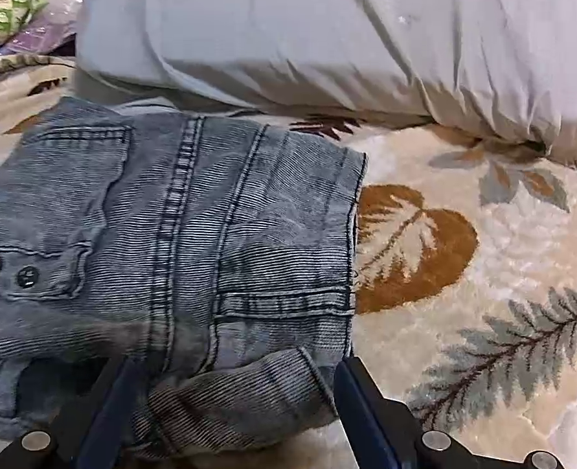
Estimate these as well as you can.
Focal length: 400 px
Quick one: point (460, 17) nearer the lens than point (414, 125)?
Yes
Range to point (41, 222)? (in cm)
19.5 cm
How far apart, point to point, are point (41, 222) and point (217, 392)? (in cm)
14.3 cm
